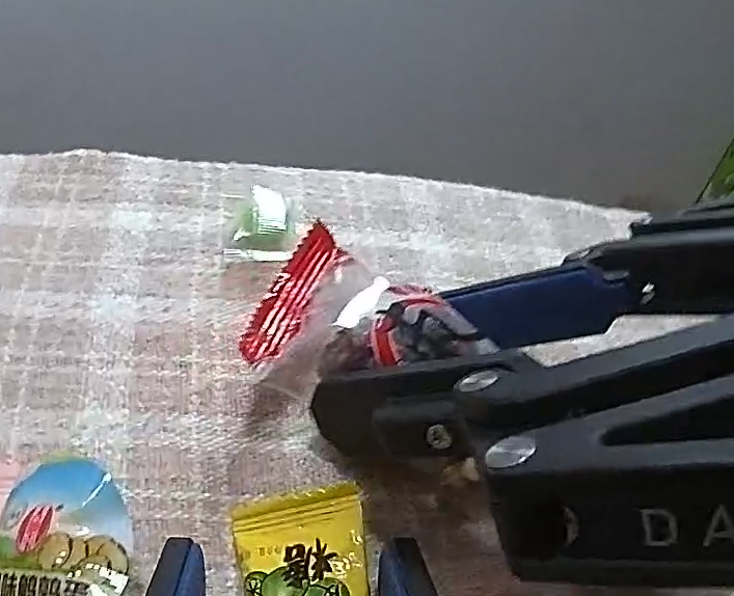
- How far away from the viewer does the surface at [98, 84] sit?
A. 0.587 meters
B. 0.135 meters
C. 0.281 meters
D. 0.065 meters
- A
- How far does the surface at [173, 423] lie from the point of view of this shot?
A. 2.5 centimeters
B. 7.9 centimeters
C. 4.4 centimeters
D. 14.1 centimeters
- D
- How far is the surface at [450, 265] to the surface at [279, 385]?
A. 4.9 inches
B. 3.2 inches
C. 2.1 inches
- B
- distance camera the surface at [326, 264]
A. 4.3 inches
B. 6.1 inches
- B
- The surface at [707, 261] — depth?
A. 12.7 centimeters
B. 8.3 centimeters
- A
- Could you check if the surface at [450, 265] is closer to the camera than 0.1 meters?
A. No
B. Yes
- A
